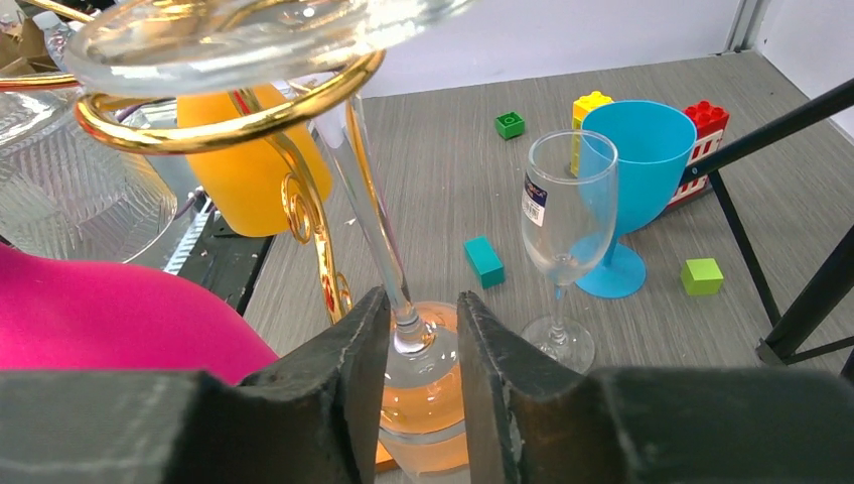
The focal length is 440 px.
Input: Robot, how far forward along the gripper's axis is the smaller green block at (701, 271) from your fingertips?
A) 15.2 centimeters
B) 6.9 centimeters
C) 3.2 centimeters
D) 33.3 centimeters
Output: A
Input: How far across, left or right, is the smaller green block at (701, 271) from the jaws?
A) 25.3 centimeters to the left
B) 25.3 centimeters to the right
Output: B
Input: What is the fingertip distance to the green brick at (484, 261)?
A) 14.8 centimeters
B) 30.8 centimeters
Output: B
